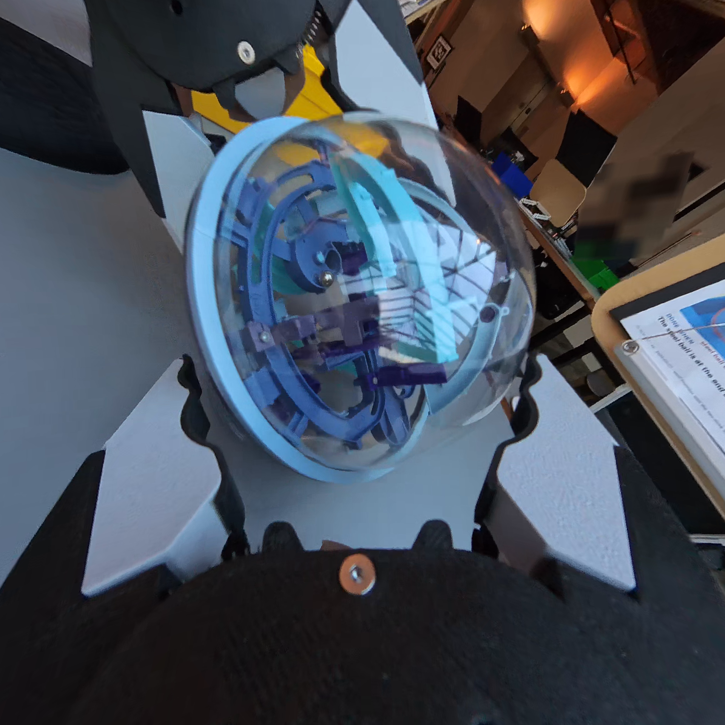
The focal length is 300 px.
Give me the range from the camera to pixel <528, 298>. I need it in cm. around 11.3 cm
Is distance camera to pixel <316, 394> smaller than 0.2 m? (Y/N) Y
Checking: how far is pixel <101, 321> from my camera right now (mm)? around 169 mm
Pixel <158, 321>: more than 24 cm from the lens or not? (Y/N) N
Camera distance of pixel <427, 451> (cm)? around 26.5 cm
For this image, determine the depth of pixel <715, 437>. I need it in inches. around 9.8 in
